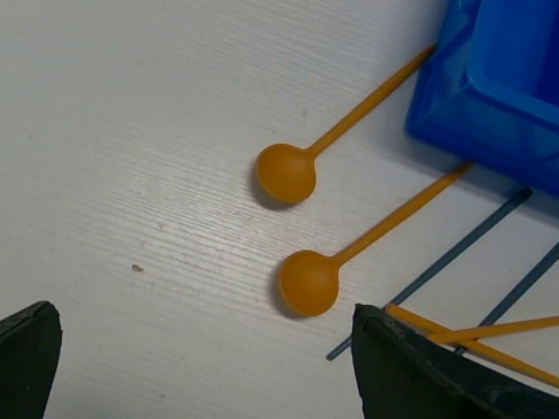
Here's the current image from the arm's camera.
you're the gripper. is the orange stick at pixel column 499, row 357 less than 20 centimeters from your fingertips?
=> no
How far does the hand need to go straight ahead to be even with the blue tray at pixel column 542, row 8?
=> 30.7 centimeters from the fingertips.
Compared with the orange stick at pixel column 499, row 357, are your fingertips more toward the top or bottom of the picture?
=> The fingertips are closer to the top edge than the orange stick at pixel column 499, row 357.
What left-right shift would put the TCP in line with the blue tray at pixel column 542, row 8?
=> Roughly 24.0 centimeters right.
